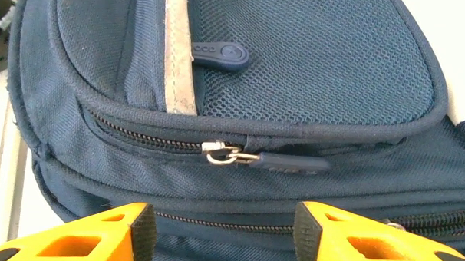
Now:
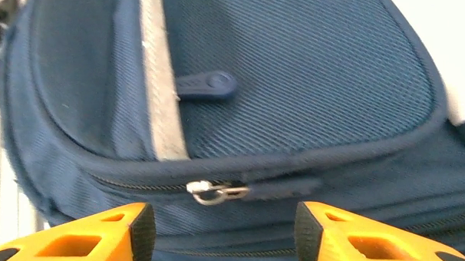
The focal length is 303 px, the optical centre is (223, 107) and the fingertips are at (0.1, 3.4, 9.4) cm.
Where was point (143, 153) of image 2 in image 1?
[153, 103]
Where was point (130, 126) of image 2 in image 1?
[144, 77]
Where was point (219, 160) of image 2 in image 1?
[226, 120]
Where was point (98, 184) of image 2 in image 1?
[101, 132]
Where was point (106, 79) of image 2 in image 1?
[124, 35]
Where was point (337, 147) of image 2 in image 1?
[339, 125]
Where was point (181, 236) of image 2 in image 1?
[172, 198]
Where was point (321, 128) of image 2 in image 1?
[325, 108]
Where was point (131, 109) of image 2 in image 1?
[146, 62]
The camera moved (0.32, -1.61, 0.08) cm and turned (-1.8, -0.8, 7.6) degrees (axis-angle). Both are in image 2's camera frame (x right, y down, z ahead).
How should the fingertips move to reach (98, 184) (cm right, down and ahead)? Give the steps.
Same point in image 1: (101, 132)
Lens distortion: small
With the camera's turn undone = (101, 132) rotated by (1.8, 0.8, -7.6) degrees = (110, 138)
Shift in y = 138 - 184 = -46 px
Pixels from centre = 138 - 107 = 31 px
Depth = (focal length · move down - pixels from centre · move ahead) / shift = (303 · (-1.61) - 31 · 0.08) / (-46) = (-487.83 - 2.48) / (-46) = -490.31 / (-46) = 10.7 cm
Right of the camera = (x - centre x) · depth / focal length = (98 - 223) · 10.7 / 303 = -4.4 cm
Down from the camera = (y - centre y) · depth / focal length = (184 - 107) · 10.7 / 303 = 2.7 cm
Offset = (right, down, depth) - fingertips = (-4.4, 2.7, 10.7) - (0.1, 3.4, 9.4) = (-4.5, -0.7, 1.3) cm
Would closing now pinch that exact spot? maybe
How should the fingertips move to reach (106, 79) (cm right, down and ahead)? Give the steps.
Same point in image 1: (124, 35)
Lens distortion: small
With the camera's turn undone = (124, 35) rotated by (1.8, 0.8, -7.6) degrees = (119, 39)
Shift in y = 39 - 79 = -40 px
Pixels from centre = 39 - 107 = -68 px
Depth = (focal length · move down - pixels from centre · move ahead) / shift = (303 · (-1.61) - (-68) · 0.08) / (-40) = (-487.83 - (-5.44)) / (-40) = -482.39 / (-40) = 12.1 cm
Right of the camera = (x - centre x) · depth / focal length = (106 - 223) · 12.1 / 303 = -4.7 cm
Down from the camera = (y - centre y) · depth / focal length = (79 - 107) · 12.1 / 303 = -1.1 cm
Offset = (right, down, depth) - fingertips = (-4.7, -1.1, 12.1) - (0.1, 3.4, 9.4) = (-4.8, -4.5, 2.7) cm
Would closing now pinch that exact spot? no
